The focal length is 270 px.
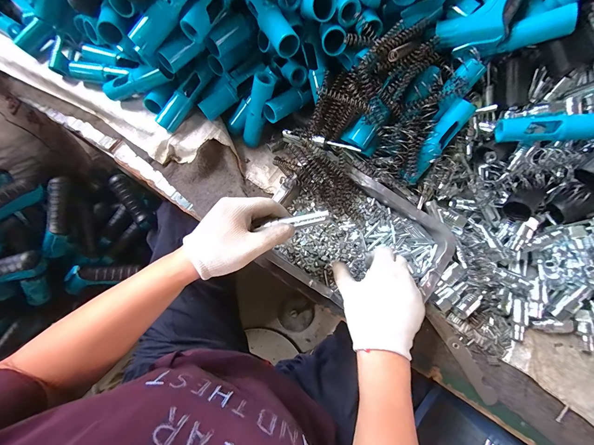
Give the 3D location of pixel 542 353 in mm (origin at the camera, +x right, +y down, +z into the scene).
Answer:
(332, 178, 359)

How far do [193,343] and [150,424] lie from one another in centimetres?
27.3

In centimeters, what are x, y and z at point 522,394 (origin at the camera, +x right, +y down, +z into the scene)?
(29.4, 22.4, 34.6)

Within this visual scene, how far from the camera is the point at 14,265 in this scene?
40.4 centimetres

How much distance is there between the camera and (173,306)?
0.493m

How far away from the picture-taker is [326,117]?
1.209 ft

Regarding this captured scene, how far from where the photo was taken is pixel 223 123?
0.434 m

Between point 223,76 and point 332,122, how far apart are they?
0.188 m

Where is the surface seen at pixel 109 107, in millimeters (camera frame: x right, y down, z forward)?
(-312, -191, 442)

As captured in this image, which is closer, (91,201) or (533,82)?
(533,82)

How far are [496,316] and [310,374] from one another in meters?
0.339

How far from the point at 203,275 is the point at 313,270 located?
0.534 ft

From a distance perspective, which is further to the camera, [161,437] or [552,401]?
[552,401]

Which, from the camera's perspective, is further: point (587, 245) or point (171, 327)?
point (171, 327)

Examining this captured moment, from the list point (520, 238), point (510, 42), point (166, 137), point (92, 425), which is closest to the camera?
point (92, 425)

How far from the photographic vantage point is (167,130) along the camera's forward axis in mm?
414

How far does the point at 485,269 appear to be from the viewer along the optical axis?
365 millimetres

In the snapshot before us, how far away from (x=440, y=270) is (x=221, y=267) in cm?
29.8

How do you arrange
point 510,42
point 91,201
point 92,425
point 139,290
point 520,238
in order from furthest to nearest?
point 91,201 → point 520,238 → point 510,42 → point 139,290 → point 92,425

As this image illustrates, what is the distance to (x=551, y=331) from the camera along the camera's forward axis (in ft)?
1.180

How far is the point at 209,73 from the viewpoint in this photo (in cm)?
41.1

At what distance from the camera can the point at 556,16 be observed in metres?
0.296

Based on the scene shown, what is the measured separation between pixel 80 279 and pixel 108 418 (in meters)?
0.351
